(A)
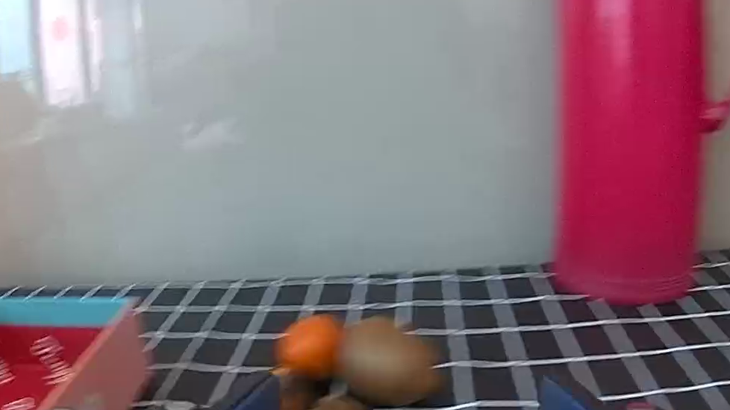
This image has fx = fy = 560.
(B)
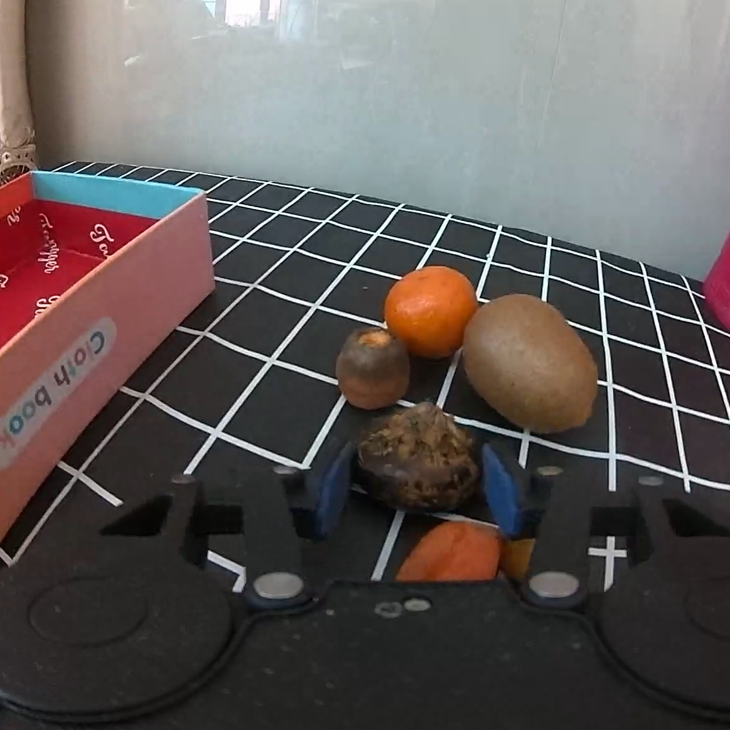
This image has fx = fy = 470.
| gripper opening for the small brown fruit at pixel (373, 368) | 3 centimetres. |
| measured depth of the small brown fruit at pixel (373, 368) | 18 centimetres. |
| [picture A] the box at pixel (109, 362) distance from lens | 29 centimetres. |
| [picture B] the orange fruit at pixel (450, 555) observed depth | 12 centimetres. |
